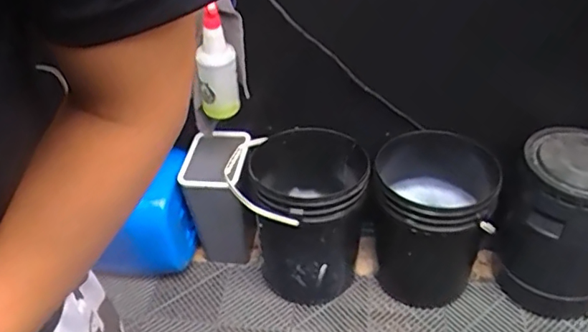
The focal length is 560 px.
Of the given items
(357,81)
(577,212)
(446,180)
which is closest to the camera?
(577,212)

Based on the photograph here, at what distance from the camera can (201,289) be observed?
1.547m

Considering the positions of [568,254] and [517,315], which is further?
[517,315]

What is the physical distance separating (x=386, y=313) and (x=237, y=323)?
15.73 inches

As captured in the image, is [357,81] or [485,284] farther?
[485,284]

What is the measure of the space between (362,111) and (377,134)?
79 millimetres

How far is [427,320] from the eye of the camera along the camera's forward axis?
145.8cm

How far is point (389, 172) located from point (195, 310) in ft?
2.121

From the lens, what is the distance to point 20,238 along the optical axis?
1.122ft

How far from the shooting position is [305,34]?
123.8 centimetres

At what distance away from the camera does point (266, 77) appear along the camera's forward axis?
1.370m

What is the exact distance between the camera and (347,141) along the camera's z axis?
144.2 centimetres

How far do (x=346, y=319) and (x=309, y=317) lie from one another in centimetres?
10.1

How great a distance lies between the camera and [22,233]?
342 millimetres

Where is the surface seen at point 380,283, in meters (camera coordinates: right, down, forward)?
(0.239, 0.325, 1.543)

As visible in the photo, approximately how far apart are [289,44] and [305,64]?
0.071 meters

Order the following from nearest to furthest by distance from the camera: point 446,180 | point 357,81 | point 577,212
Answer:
point 577,212 → point 357,81 → point 446,180

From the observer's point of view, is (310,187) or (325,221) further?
(310,187)

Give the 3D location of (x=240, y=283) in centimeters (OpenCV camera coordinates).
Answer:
(-15.0, 32.9, 156.4)

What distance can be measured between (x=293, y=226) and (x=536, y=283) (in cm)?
62.0

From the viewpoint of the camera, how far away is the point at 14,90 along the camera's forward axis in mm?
298

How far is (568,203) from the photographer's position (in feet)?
3.986

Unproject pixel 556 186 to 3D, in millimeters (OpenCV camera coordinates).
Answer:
(575, 45, 1222)
